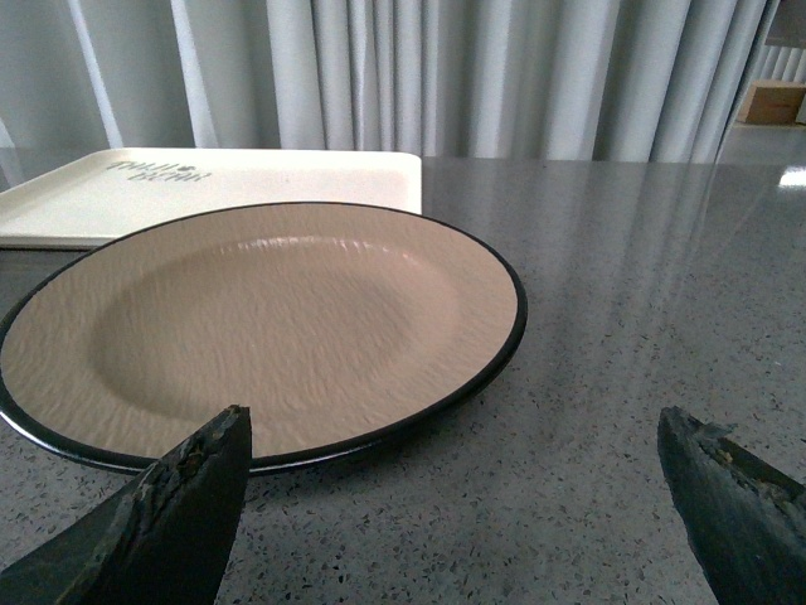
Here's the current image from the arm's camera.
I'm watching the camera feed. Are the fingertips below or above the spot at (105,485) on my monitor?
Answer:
In the photo, the fingertips are above the spot at (105,485).
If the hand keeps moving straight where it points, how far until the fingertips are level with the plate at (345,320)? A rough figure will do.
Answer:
The fingertips would draw level with the plate at (345,320) after a forward move of 6 in.
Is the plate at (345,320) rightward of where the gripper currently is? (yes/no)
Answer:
no
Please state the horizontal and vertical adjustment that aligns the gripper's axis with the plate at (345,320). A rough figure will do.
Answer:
In the gripper's own frame, pointing the fingers straight at the plate at (345,320) calls for a shift of 2 in left and 3 in down.
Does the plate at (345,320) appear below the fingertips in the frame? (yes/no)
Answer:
No.
